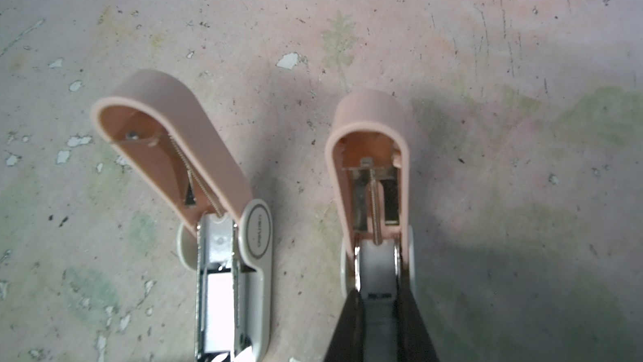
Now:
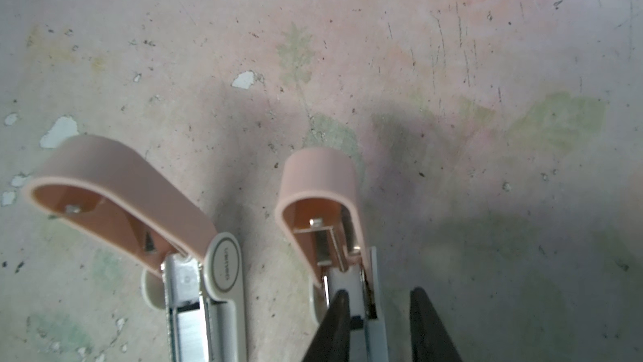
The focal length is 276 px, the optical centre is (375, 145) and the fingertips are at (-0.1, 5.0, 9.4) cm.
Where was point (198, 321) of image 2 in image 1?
[227, 285]
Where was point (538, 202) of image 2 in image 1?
[588, 198]
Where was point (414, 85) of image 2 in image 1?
[455, 73]
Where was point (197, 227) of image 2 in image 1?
[236, 185]
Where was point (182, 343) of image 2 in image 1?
[208, 307]
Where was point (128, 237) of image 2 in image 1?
[172, 187]
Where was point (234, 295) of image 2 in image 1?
[263, 265]
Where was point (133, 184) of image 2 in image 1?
[188, 121]
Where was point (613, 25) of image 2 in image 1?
out of view
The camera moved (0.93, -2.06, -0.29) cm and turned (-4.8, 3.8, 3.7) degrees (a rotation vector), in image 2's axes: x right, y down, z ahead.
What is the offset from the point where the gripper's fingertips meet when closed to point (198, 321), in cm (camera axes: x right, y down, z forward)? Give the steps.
Same point in image 1: (227, 285)
Lens distortion: small
With the camera's turn undone = (227, 285) rotated by (4.8, -3.8, -3.7) degrees = (218, 271)
Disparity in y = 271 - 321 = -50 px
Pixels from centre = 271 - 145 = 126 px
Depth = (focal length * move down - pixels from centre * move ahead) / disparity = (276 * (-2.06) - 126 * (-0.29)) / (-50) = (-568.56 - (-36.54)) / (-50) = -532.02 / (-50) = 10.6 cm
Right of the camera ≈ -6.9 cm
Down from the camera ≈ 6.3 cm
From the fingertips = (right, down, depth) - fingertips = (-6.9, 6.3, 10.6) - (-0.1, 5.0, 9.4) = (-6.8, 1.3, 1.2) cm
Between the fingers? no
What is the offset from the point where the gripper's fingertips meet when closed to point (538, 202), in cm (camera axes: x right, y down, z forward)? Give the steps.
Same point in image 1: (588, 198)
Lens distortion: small
With the camera's turn undone = (588, 198) rotated by (4.8, -3.8, -3.7) degrees = (560, 160)
Disparity in y = 160 - 202 = -42 px
Pixels from centre = 160 - 145 = 15 px
Depth = (focal length * move down - pixels from centre * move ahead) / disparity = (276 * (-2.06) - 15 * (-0.29)) / (-42) = (-568.56 - (-4.35)) / (-42) = -564.21 / (-42) = 13.4 cm
Right of the camera ≈ 7.8 cm
Down from the camera ≈ 2.6 cm
From the fingertips = (right, down, depth) - fingertips = (7.8, 2.6, 13.4) - (-0.1, 5.0, 9.4) = (7.9, -2.4, 4.0) cm
Between the fingers? no
